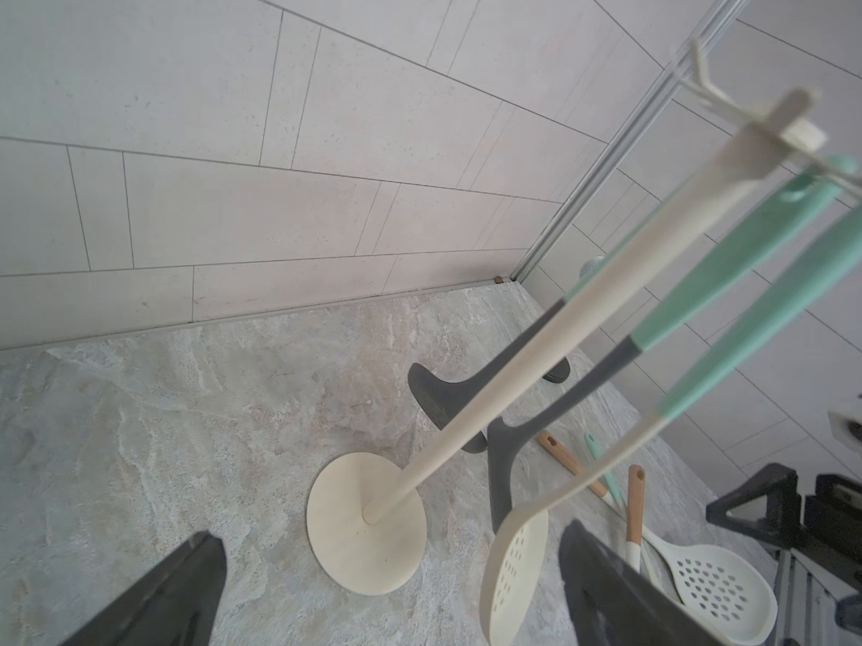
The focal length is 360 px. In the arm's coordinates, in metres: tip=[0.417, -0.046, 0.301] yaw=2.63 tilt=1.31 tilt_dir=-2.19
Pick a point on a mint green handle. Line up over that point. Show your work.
Mint green handle: pixel (787, 292)
Where the gripper would land: below the picture
Gap right in the picture: about 0.120 m
Gap up in the picture: about 0.068 m
Picture right, in the arm's axes = (cos(yaw), sin(yaw)) = (cos(2.63), sin(2.63)) = (-0.872, 0.490)
Picture up, in the arm's axes = (-sin(yaw), cos(yaw)) = (-0.490, -0.872)
Move = gap right * picture right + gap up * picture up = 0.120 * (-0.872, 0.490) + 0.068 * (-0.490, -0.872) = (-0.138, 0.000) m
New position = tip + move = (0.417, -0.046) + (-0.138, 0.000) = (0.279, -0.046) m
Length of the move = sqrt((-0.138)^2 + 0.000^2) = 0.138 m
Already lined up (within 0.02 m)? 0.138 >= 0.02, so no
